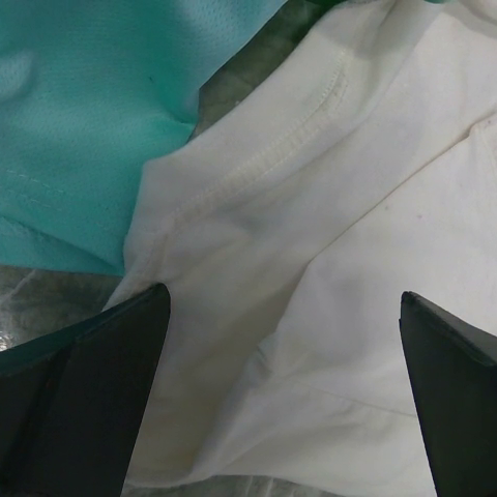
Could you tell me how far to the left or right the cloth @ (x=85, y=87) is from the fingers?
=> 61 mm to the left.
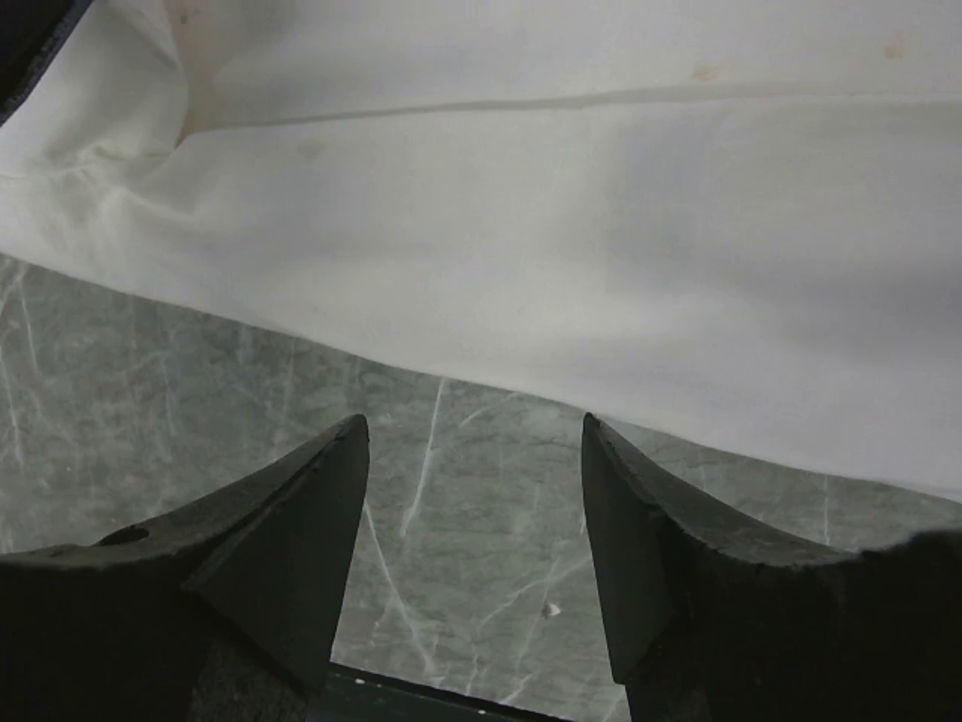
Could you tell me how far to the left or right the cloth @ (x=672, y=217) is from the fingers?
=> 66 mm to the right.
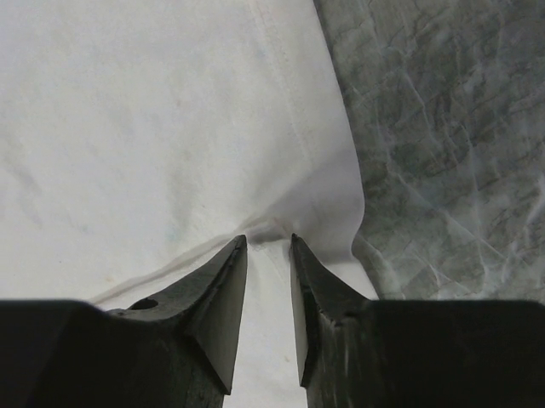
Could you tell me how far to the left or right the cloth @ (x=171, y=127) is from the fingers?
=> 43 mm to the left.
